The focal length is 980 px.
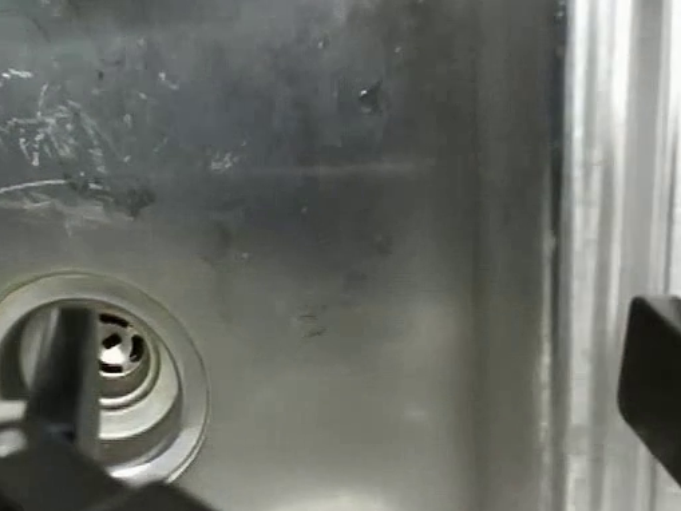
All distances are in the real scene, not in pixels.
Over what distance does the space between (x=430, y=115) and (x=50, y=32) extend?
6.01 inches

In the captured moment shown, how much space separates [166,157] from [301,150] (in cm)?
5.5

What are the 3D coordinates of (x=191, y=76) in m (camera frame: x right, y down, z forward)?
(-0.059, -0.071, 0.381)

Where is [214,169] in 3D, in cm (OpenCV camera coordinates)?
(-5.2, -3.5, 39.5)

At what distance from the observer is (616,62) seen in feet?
0.829

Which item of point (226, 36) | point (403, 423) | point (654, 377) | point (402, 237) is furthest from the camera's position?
point (403, 423)

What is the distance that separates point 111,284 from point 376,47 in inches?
5.95

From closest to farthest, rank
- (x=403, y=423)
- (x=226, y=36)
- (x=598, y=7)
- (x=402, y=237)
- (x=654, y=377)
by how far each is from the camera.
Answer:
(x=654, y=377)
(x=598, y=7)
(x=226, y=36)
(x=402, y=237)
(x=403, y=423)

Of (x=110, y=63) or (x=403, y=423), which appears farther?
(x=403, y=423)

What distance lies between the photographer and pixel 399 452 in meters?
0.439

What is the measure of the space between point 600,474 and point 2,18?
0.887 ft

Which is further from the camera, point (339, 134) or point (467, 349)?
point (467, 349)

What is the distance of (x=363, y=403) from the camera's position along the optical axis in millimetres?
432

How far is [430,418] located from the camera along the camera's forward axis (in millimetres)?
431

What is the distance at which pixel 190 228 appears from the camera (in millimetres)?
406

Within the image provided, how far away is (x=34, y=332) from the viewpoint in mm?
437

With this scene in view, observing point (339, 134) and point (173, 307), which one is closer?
point (339, 134)

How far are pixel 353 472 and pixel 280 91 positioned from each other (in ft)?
0.575

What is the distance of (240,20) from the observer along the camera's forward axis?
0.373 metres

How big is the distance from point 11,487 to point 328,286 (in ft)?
1.032

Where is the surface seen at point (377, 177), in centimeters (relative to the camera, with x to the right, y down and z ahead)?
(1.4, -3.1, 39.3)

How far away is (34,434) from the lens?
0.110 m

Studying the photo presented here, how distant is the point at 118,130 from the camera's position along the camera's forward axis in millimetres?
390
